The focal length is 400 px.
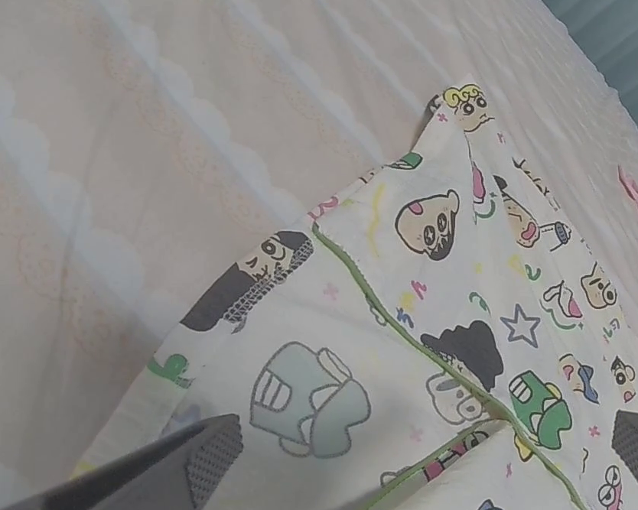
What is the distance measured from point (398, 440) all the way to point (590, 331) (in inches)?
8.40

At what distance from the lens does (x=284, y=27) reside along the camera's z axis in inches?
9.10

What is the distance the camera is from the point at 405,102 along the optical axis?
263 mm

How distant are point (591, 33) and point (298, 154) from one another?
4.471ft

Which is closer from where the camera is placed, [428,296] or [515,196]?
[428,296]

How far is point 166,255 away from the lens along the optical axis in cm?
14.9

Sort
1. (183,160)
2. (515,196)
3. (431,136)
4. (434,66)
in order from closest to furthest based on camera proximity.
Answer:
(183,160) < (431,136) < (515,196) < (434,66)

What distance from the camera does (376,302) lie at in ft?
0.593

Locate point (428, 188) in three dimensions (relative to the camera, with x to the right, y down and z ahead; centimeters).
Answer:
(6.4, -3.9, 22.5)

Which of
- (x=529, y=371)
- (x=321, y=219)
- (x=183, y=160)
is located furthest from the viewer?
(x=529, y=371)

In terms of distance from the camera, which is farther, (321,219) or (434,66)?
(434,66)

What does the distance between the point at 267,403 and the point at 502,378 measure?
0.130 m

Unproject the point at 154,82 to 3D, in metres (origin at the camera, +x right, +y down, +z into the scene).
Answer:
(-0.078, -0.077, 0.173)

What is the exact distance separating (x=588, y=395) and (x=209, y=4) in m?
0.355

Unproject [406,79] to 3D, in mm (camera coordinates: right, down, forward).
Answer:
(62, -133, 277)

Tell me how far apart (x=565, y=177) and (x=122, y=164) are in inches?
16.06

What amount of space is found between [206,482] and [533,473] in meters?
0.172

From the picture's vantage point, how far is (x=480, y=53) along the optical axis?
37.7cm

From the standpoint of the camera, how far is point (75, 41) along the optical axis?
158mm

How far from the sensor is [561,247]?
28.7cm

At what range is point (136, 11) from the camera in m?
0.181

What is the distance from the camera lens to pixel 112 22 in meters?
0.171

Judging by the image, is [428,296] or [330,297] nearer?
[330,297]
